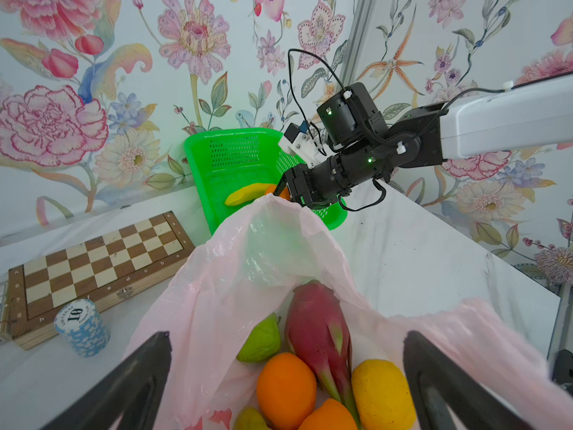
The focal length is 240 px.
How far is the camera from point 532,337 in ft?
1.449

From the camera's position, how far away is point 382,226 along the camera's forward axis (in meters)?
0.599

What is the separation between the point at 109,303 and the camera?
0.368 metres

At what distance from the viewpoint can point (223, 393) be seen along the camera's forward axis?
1.026 feet

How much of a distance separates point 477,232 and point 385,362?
1.799 feet

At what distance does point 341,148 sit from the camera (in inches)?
14.27

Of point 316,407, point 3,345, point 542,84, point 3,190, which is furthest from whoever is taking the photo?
point 3,190

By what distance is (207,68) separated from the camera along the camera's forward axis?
21.00 inches

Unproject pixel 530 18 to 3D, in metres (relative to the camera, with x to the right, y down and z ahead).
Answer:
(0.481, -0.363, 0.465)

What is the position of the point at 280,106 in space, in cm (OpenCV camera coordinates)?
(-1.8, -30.6, 72.4)

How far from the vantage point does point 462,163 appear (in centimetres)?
63.2

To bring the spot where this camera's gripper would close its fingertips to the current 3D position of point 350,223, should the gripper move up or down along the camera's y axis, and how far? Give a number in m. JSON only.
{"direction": "up", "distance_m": 0.030}

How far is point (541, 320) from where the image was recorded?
1.538 ft

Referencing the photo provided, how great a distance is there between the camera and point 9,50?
34.4 cm

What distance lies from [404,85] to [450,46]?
0.127 metres

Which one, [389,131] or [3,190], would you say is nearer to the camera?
[389,131]

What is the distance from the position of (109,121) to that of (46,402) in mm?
422

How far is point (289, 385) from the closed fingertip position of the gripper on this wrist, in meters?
0.244

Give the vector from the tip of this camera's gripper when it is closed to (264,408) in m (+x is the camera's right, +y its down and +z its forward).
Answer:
(-0.026, 0.163, 0.193)

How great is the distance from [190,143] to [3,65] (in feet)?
0.945

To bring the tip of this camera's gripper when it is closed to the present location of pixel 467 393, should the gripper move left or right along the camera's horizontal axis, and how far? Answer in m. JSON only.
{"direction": "right", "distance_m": 0.049}

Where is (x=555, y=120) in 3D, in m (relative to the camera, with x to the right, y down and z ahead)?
(0.246, -0.080, 0.217)

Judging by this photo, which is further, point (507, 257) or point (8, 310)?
point (507, 257)

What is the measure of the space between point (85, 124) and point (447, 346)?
66.2cm

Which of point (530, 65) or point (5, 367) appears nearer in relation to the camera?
point (5, 367)

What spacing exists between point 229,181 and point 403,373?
1.683 ft

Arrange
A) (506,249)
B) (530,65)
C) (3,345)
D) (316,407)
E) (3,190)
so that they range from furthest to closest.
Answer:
(506,249) > (530,65) > (3,190) > (3,345) > (316,407)
